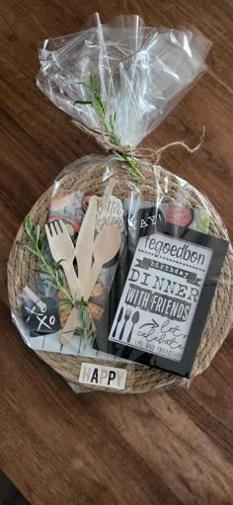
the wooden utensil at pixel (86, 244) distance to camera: 1.22m
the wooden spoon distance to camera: 1.21m
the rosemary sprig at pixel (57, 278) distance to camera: 1.21m
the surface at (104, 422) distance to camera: 1.25m
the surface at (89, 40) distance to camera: 1.29m
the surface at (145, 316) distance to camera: 1.21m
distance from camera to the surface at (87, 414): 1.25m
